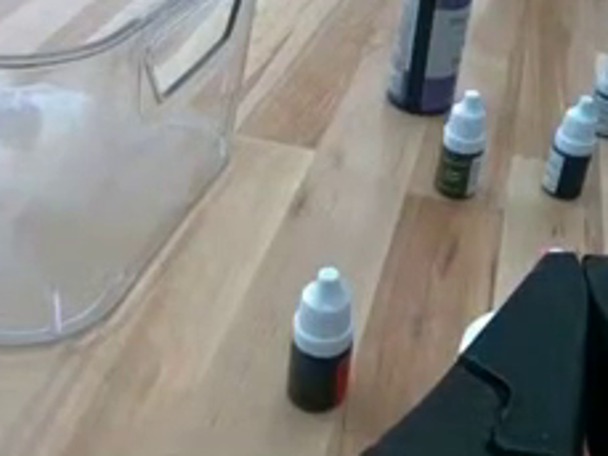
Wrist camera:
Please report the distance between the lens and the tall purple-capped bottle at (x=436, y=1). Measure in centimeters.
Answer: Estimated at 39.2 centimeters.
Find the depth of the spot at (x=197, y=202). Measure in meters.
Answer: I'd say 0.361 meters.
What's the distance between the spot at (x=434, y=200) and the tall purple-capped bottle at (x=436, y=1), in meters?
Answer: It's about 0.096 meters.
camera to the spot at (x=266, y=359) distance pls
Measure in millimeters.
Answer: 293 millimeters from the camera.
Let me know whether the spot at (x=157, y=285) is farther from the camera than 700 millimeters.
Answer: No
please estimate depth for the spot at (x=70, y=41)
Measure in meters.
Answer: 0.464 meters, roughly.
